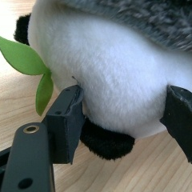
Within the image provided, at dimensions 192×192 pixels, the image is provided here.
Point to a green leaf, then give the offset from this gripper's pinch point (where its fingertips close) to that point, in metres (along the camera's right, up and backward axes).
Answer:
(26, 64), offset (-0.060, 0.026, 0.001)

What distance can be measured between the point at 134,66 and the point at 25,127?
6.6cm

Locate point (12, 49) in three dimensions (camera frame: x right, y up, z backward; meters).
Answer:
(-0.048, 0.027, -0.103)

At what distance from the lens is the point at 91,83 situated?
0.352 feet

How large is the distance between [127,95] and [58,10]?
0.067 metres

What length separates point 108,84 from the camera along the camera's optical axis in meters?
0.104

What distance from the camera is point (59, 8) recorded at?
107 mm

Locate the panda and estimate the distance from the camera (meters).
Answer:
(124,76), 0.102 meters

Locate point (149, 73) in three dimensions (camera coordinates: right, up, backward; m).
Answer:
(0.033, 0.014, -0.104)

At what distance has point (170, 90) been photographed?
0.291 ft

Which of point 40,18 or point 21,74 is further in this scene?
point 21,74

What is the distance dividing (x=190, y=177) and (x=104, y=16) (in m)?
0.159

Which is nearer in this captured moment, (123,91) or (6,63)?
(123,91)

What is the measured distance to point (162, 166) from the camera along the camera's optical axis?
15.7 cm

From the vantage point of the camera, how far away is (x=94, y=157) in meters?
0.147

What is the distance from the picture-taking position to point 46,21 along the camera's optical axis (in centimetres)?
11.4

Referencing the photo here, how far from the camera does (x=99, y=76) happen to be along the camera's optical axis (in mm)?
104

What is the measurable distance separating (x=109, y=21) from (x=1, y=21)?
0.190 metres

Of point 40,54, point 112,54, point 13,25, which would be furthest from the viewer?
point 13,25
